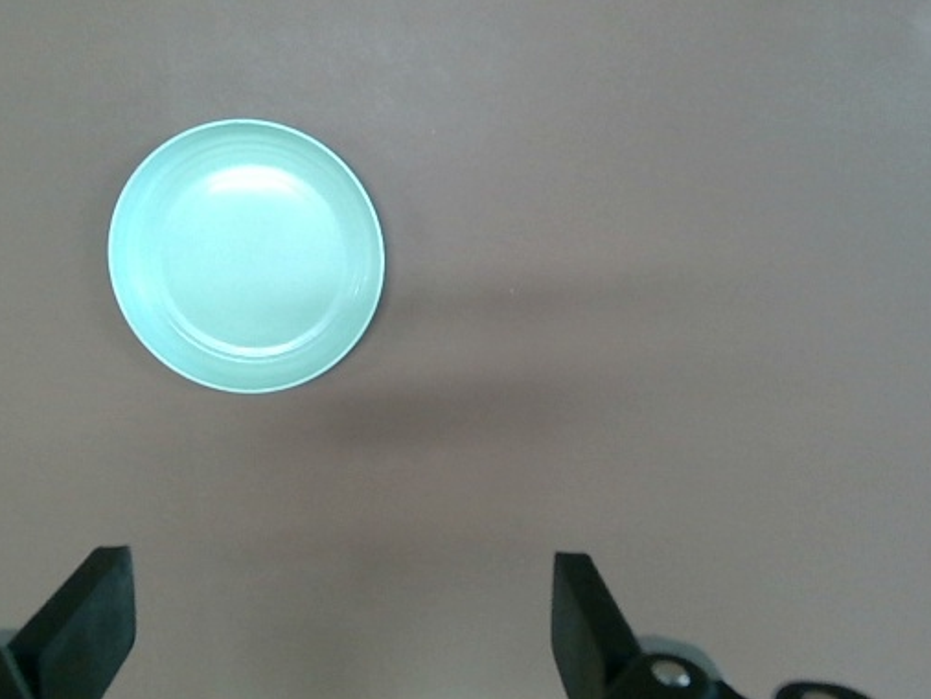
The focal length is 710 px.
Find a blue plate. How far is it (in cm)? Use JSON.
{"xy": [247, 241], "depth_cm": 52.9}
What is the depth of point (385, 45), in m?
0.505
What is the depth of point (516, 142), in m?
0.519
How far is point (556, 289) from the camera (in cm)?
53.9
